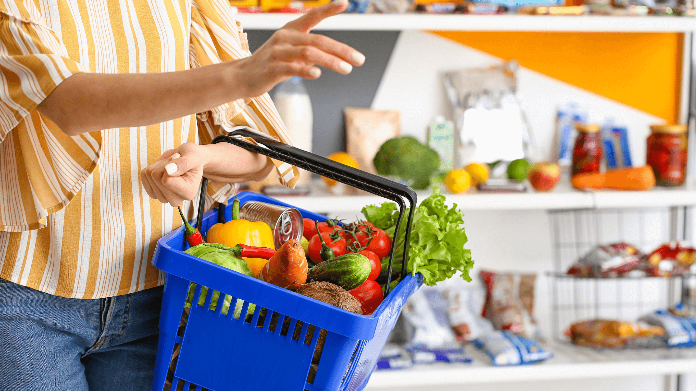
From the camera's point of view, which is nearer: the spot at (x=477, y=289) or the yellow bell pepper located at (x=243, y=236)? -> the yellow bell pepper located at (x=243, y=236)
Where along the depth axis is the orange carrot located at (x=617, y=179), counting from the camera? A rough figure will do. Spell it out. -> two hundred six centimetres
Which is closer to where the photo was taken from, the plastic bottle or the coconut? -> the coconut
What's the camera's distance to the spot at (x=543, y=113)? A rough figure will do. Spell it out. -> two hundred twenty-nine centimetres
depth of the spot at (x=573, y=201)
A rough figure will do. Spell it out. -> two hundred centimetres
